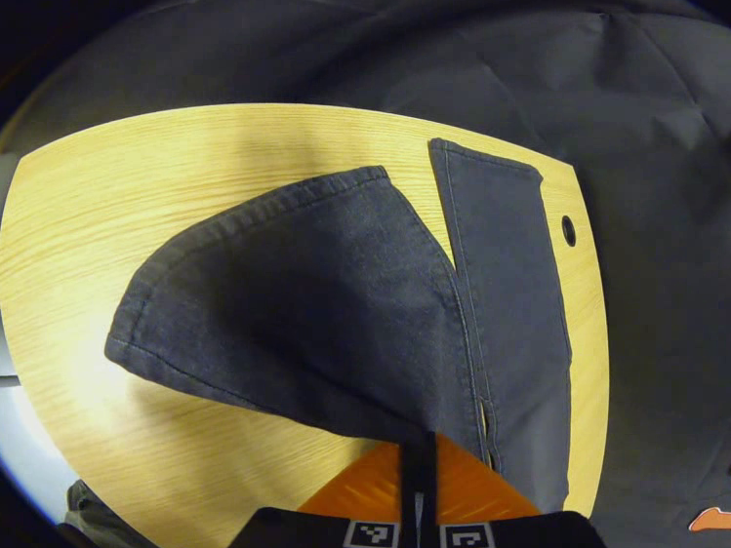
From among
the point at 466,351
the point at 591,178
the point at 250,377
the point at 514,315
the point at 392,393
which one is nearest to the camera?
the point at 250,377

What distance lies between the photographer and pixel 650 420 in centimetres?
40.0

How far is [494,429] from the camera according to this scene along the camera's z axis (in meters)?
0.251

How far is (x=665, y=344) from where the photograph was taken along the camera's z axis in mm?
389

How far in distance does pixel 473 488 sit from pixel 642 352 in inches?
25.82

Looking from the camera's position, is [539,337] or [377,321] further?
[539,337]

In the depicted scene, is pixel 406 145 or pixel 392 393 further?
pixel 406 145

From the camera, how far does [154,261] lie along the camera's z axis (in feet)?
0.442

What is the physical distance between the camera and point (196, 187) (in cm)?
16.0

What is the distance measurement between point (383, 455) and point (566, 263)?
453 millimetres

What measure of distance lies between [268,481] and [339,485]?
0.096 m

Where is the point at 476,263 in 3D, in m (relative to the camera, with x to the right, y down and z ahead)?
(0.103, -0.012, 0.277)

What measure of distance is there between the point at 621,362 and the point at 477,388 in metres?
0.529

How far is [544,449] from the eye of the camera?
314 mm

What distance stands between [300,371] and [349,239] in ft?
0.314

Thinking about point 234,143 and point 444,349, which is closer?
point 234,143

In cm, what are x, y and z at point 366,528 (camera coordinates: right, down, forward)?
(-0.4, 7.4, 5.5)

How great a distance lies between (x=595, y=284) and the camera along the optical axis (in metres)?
0.502

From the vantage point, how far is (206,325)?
5.49 inches

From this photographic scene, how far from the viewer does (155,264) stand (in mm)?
134

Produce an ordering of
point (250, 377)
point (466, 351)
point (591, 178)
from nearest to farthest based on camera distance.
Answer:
point (250, 377) → point (466, 351) → point (591, 178)

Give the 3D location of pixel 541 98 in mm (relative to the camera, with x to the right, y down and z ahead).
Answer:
(345, -448, 495)

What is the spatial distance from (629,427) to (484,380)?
0.614m
